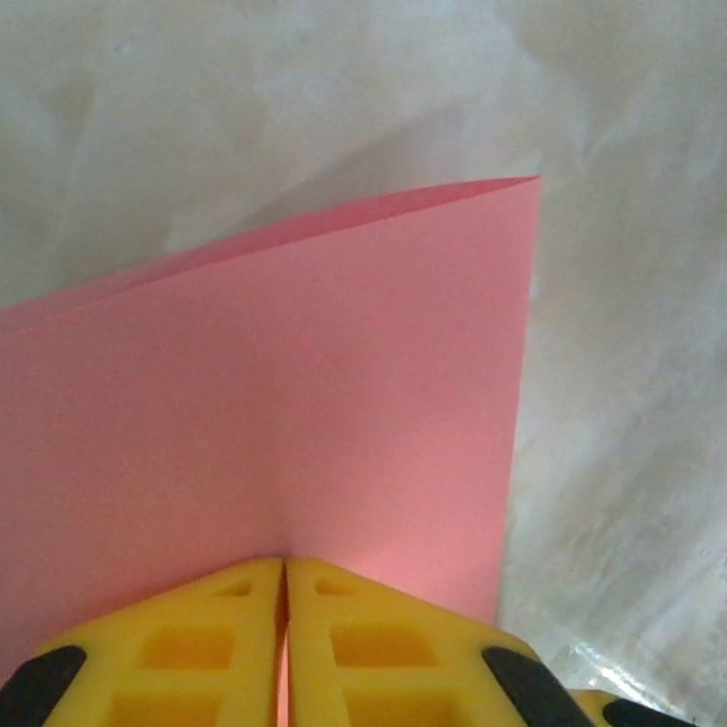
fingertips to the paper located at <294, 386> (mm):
35
